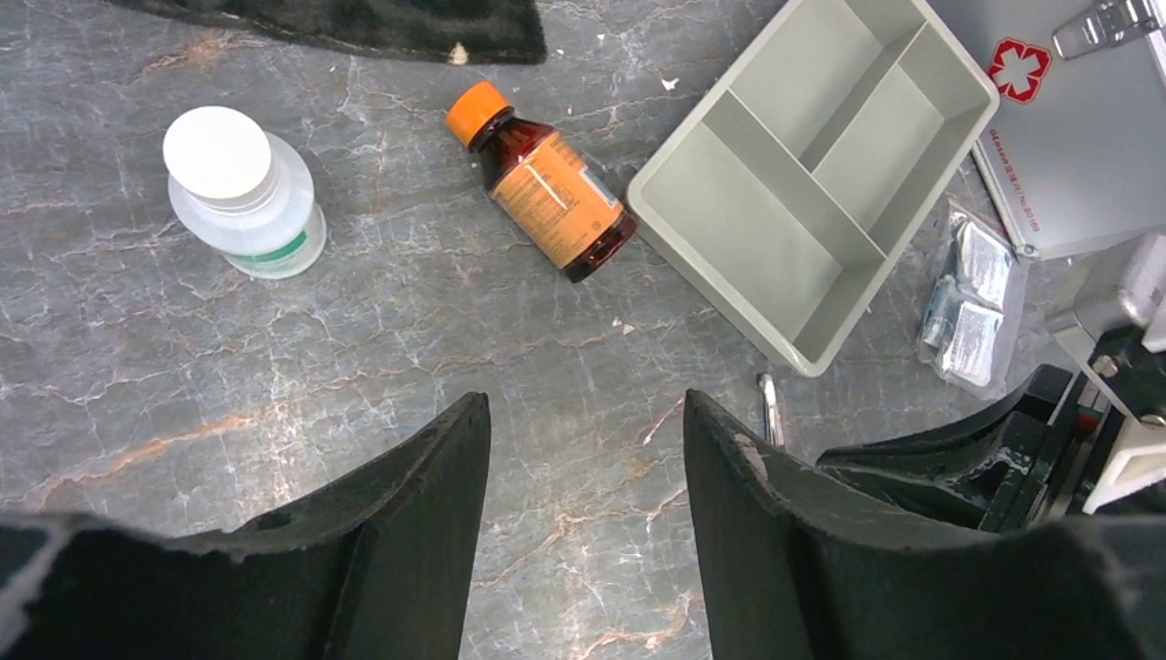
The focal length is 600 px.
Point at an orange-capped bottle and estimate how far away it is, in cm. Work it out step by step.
Pixel: (576, 220)
Edge pixels: (462, 95), (609, 256)
Size in the image = √((609 − 462)² + (256 − 95)²) = 218 px
Actual size ≈ 9.8 cm
Depth = focal length × actual size ÷ size in the image = 600 × 9.8 ÷ 218 = 27.0 cm
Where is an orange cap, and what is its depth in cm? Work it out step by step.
Pixel: (483, 102)
Edge pixels: (453, 132), (496, 89)
Size in the image = √((496 − 453)² + (132 − 89)²) = 61 px
Actual size ≈ 2.7 cm
Depth = focal length × actual size ÷ size in the image = 600 × 2.7 ÷ 61 = 26.6 cm
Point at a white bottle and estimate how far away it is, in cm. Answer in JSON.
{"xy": [245, 205], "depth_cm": 18.9}
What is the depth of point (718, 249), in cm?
33.9
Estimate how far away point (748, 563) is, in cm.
8.8
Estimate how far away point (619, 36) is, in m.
0.329
